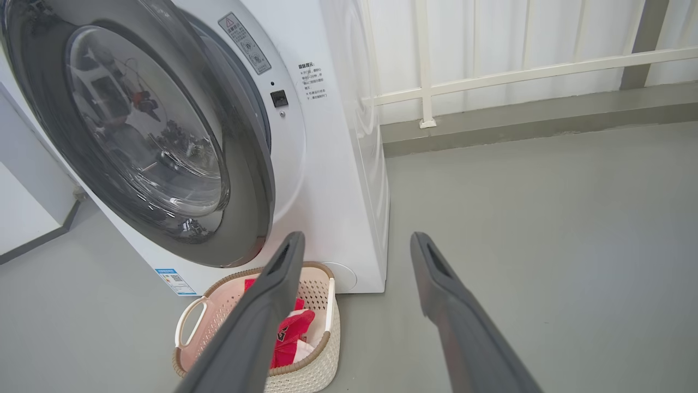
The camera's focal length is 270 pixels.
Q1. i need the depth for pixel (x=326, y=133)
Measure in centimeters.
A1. 40.4 cm

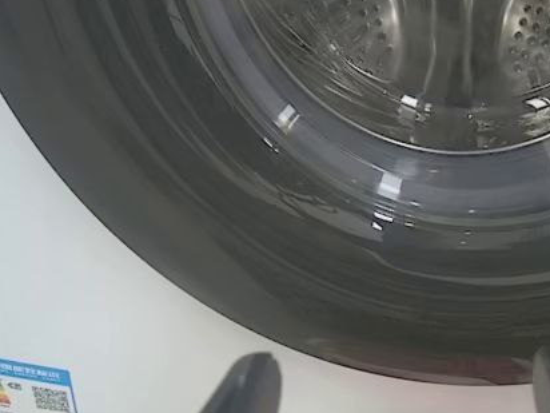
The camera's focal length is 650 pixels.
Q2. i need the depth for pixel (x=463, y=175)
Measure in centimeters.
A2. 39.0 cm

